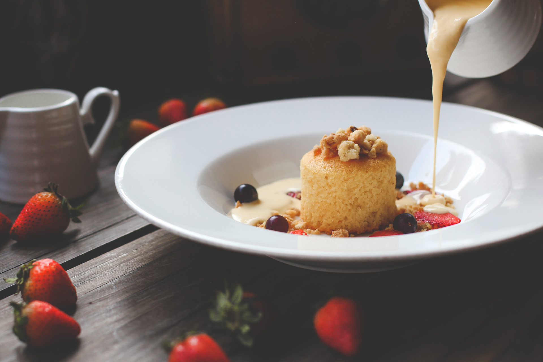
Prompt: Roughly how much farther back than the spot at (467, 6) is the pitcher handle at (91, 120)?
Response: ~3in

Prompt: Give an estimate of the distance between the red strawberry on table at (44, 215) and the pitcher handle at (91, 120).
Response: ~4in

Prompt: Depth-wise, the whole strawberry at (45, 283) or the sponge pudding cake: which comes first?
Response: the whole strawberry

Prompt: farther from camera: the spot at (473, 301) or the red strawberry on table at (44, 215)?
Response: the red strawberry on table at (44, 215)

